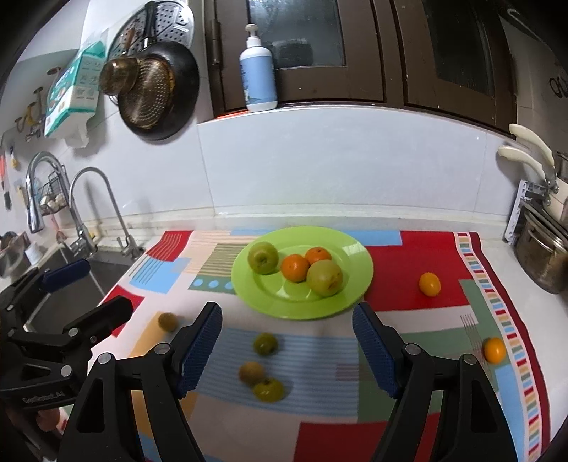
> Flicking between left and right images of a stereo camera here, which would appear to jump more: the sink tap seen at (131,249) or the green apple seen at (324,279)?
The green apple
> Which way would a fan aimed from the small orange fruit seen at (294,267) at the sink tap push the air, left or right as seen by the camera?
Left
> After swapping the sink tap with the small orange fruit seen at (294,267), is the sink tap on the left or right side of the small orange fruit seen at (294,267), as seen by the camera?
Right
